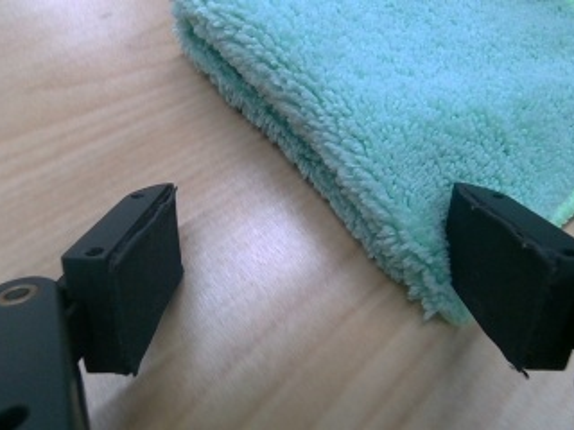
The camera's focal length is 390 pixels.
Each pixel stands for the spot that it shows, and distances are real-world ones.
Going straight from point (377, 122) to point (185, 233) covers 6 centimeters.
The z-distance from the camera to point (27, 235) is 10 centimeters.
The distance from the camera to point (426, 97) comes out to 11 centimeters.
